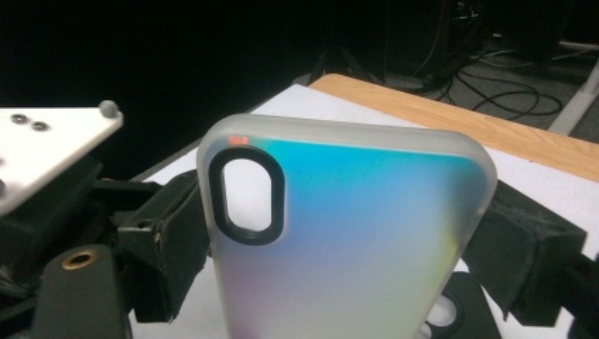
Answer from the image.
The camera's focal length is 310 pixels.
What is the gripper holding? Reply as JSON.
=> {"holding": "translucent phone case"}
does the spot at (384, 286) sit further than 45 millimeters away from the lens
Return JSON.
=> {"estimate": true}
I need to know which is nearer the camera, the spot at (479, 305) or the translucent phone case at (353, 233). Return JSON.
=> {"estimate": "translucent phone case at (353, 233)"}
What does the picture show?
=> A translucent phone case with a blue, iridescent sheen is held up between black gripper jaws above a white surface.
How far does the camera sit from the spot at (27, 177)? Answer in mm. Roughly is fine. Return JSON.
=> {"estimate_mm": 109}
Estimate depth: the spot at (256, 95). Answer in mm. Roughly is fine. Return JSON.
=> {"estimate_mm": 1441}
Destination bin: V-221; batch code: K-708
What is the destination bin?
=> V-221
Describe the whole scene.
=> A frosted phone case with a black-rimmed camera opening stands upright between two black gripper jaws. Beneath it is a white surface with a wooden edge, with a black item partly hidden behind the case. The background is dark, with loose cables on the floor at the upper right.
